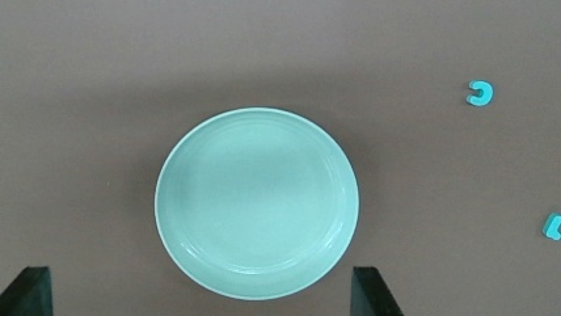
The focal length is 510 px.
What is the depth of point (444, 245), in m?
0.53
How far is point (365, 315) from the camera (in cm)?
13.2
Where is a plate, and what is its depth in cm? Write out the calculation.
Pixel: (258, 192)
Edge pixels: (155, 203), (358, 203)
Apparent size = 358 - 155 = 203 px
Real size ≈ 19.6 cm
Depth = focal length * real size / apparent size = 510 * 19.6 / 203 = 49.2 cm
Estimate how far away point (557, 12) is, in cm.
48.9
